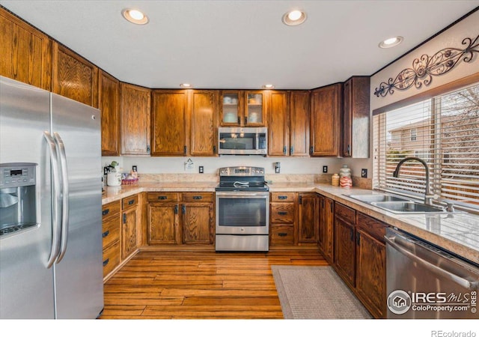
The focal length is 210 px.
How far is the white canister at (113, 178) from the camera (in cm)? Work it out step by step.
Opposite edges: (106, 179), (121, 179)
True size ≈ 20.4 cm
Apparent size = 121 − 106 = 15 px
Distance from the camera = focal length × true size / apparent size = 210 × 20.4 / 15 = 285.6 cm
